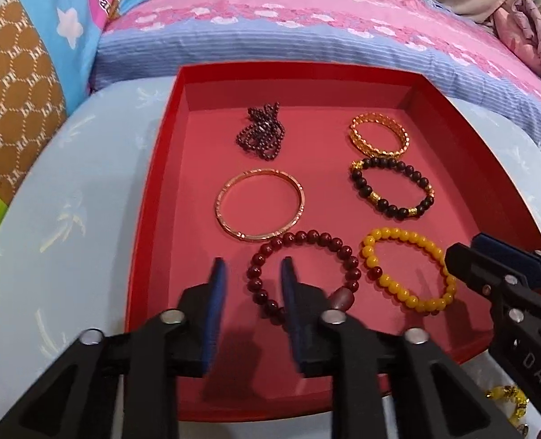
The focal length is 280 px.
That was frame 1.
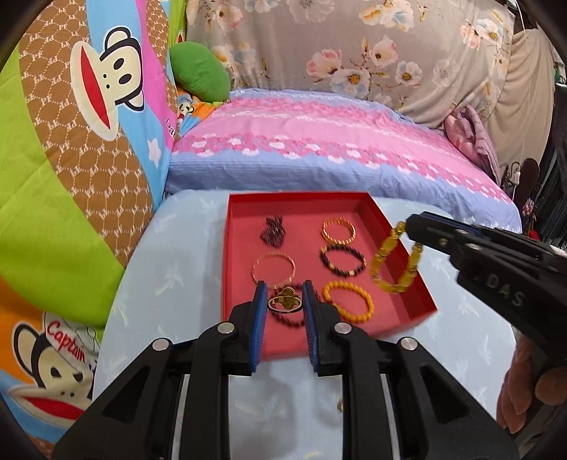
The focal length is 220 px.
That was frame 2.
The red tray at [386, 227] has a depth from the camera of 312 millimetres.
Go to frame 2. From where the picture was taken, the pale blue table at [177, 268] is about 280 millimetres away.
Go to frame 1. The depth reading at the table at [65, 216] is 166 millimetres.
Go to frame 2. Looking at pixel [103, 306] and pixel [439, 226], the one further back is pixel [103, 306].
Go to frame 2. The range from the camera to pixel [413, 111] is 955 millimetres.
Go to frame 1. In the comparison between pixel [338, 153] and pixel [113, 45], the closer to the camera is pixel [338, 153].
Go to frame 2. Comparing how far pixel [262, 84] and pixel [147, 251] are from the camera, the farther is pixel [262, 84].
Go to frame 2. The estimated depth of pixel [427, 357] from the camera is 51 millimetres.
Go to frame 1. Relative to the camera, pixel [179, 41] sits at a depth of 285 millimetres.
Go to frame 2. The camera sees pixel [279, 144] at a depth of 503 millimetres.
